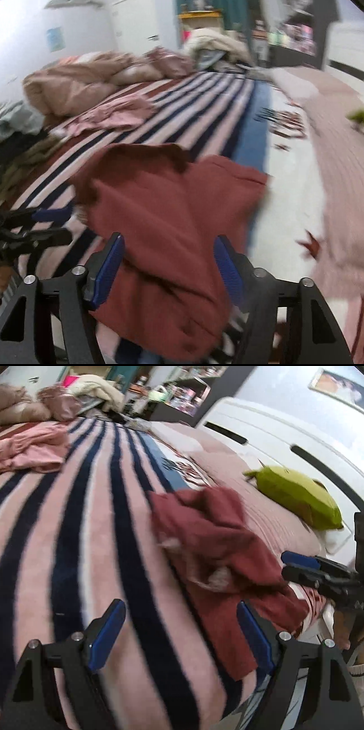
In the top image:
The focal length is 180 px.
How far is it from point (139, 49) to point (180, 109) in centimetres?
314.6

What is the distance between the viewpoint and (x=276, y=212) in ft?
0.759

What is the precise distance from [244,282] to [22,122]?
0.533 meters

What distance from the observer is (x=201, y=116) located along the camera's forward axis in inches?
19.79

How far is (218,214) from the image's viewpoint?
0.201 m

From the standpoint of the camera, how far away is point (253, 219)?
22.9cm

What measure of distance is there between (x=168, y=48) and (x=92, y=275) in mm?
3386

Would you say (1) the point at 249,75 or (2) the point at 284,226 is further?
(1) the point at 249,75

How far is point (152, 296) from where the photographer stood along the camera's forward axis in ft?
0.473

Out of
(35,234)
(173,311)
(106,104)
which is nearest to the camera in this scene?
(35,234)

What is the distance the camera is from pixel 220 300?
0.442ft

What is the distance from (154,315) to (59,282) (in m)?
0.114

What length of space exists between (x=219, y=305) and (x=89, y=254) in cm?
17.1

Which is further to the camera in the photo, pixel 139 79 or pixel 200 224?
pixel 139 79

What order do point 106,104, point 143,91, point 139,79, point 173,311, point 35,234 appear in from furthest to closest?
1. point 139,79
2. point 143,91
3. point 106,104
4. point 173,311
5. point 35,234

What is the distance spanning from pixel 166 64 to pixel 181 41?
2077 millimetres

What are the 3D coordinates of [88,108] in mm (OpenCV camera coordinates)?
(-412, -338, 672)

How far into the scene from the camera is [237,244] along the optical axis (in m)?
0.181

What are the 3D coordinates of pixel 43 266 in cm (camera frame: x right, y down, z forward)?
(-19.9, 12.1, 17.6)

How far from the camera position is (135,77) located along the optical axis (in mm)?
906

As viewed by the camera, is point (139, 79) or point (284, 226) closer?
point (284, 226)

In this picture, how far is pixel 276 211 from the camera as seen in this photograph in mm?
233

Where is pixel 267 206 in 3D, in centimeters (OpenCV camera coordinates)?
(12.8, 3.4, 24.2)
